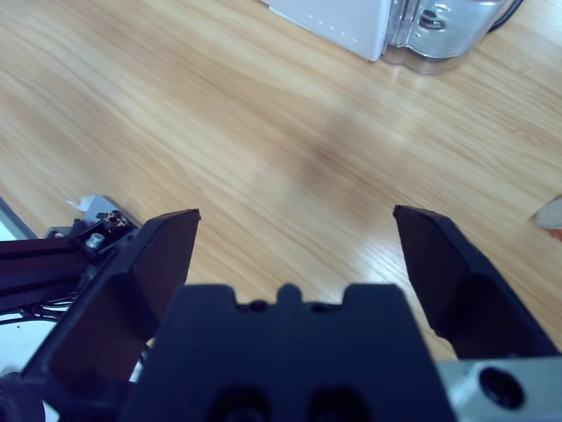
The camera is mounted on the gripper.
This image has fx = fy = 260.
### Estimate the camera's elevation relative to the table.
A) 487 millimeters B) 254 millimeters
B)

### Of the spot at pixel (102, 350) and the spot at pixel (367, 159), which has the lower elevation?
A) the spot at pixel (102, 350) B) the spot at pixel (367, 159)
B)

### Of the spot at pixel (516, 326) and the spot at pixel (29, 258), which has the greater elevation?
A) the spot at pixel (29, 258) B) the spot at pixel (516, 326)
B)

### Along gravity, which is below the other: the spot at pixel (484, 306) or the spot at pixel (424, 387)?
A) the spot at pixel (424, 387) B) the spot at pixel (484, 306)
B)

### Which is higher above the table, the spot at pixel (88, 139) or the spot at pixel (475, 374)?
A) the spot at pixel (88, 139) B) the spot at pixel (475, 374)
B)

